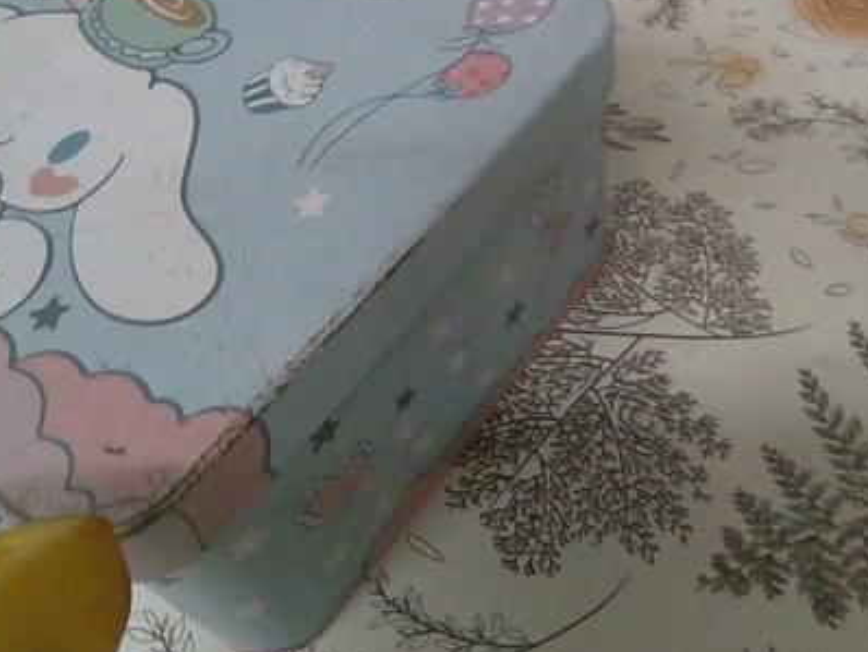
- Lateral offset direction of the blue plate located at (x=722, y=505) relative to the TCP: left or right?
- Not visible.
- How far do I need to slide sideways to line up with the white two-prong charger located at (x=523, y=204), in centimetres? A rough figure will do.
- Not in frame.
